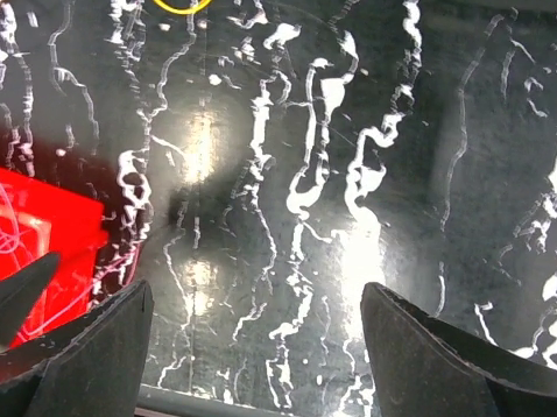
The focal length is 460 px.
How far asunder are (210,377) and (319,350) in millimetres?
97

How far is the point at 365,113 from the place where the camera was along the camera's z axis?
0.988 ft

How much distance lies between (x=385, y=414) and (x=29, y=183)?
31.7cm

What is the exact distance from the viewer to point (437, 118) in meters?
0.29

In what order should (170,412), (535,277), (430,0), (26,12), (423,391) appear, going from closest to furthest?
(423,391) → (430,0) → (535,277) → (26,12) → (170,412)

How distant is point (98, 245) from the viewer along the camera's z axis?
34.1cm

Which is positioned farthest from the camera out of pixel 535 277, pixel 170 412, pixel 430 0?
pixel 170 412

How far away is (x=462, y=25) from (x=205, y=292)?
25.2 centimetres

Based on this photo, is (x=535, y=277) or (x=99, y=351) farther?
(x=535, y=277)

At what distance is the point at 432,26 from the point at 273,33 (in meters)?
0.10

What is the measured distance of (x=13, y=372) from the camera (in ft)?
0.24

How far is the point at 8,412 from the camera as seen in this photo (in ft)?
0.20

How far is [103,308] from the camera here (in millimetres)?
115

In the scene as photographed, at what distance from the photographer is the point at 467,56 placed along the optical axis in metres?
0.28

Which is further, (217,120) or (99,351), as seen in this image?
(217,120)

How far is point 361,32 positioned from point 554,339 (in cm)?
24.2

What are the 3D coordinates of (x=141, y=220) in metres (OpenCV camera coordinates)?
(-0.106, 0.010, 0.349)

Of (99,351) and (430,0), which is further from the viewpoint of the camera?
(430,0)

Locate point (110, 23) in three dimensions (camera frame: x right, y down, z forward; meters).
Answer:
(-0.117, -0.128, 0.319)

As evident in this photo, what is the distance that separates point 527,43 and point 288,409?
1.007 ft

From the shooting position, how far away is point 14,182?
0.33m

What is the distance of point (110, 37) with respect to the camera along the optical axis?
1.053 feet

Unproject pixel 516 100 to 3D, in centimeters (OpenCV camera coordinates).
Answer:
(14.4, -6.5, 28.3)
